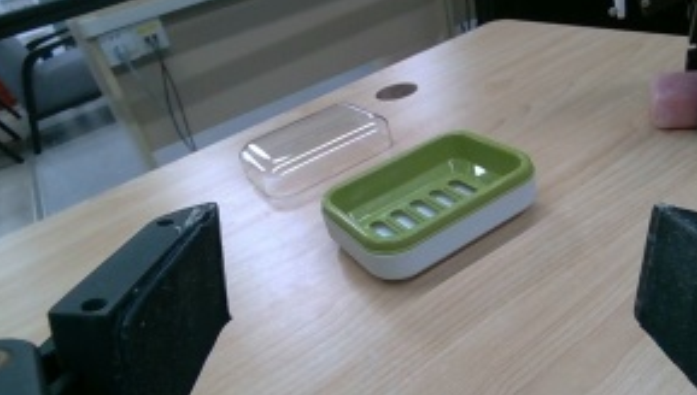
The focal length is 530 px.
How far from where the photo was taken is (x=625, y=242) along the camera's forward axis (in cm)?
30.5

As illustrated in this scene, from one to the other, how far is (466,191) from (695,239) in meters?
0.28

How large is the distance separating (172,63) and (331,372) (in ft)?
4.46

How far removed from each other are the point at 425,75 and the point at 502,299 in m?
0.39

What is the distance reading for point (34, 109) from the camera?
2464 millimetres

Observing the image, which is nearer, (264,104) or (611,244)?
(611,244)

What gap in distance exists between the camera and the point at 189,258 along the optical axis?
89 millimetres

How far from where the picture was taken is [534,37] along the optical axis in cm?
64.8

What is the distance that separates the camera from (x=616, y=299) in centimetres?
26.9

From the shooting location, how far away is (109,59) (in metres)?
1.40

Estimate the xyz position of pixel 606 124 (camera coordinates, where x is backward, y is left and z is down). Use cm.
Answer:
(-42.6, -21.5, -6.1)

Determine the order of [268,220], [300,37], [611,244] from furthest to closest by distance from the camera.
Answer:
[300,37]
[268,220]
[611,244]

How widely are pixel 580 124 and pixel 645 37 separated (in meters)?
0.21

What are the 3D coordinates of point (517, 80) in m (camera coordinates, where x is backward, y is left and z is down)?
(-0.546, -0.177, -0.122)

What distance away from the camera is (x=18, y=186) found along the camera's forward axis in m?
2.33

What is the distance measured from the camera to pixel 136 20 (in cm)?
138.4

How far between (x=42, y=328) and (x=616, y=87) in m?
0.52

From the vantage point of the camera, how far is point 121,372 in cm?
7.0

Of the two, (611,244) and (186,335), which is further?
(611,244)

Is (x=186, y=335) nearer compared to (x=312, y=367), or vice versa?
(x=186, y=335)

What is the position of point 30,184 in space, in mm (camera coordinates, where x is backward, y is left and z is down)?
(-2334, 1369, -54)

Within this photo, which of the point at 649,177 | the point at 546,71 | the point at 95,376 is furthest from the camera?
the point at 546,71

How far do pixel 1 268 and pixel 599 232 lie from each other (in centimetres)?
49.8
